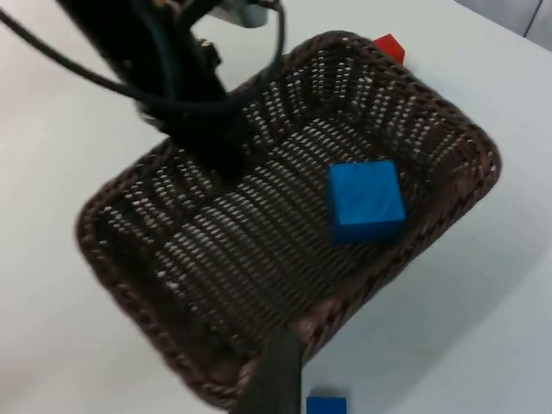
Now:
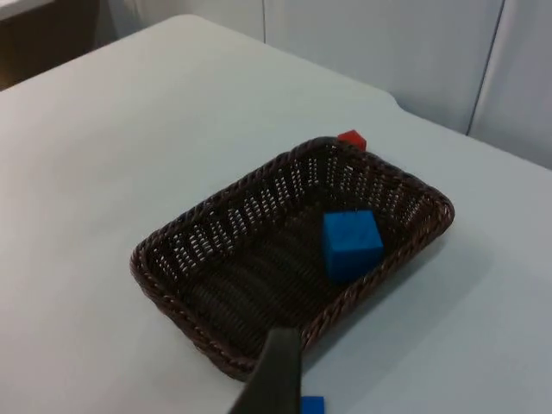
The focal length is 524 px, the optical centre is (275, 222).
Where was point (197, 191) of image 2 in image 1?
hidden
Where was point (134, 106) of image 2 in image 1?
out of view
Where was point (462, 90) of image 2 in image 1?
out of view
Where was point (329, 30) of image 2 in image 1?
out of view
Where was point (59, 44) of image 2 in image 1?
out of view
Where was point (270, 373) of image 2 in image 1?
on the gripper
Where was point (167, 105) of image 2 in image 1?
out of view
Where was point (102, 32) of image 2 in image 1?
out of view
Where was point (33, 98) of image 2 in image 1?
out of view
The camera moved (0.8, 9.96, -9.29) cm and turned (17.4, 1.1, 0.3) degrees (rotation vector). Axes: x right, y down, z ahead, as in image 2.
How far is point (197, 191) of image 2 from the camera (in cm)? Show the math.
In image 1: hidden, so can't triangulate
Estimated depth ≈ 65.9 cm
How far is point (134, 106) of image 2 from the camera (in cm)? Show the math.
In image 1: out of view, so can't triangulate
Estimated depth ≈ 80.5 cm
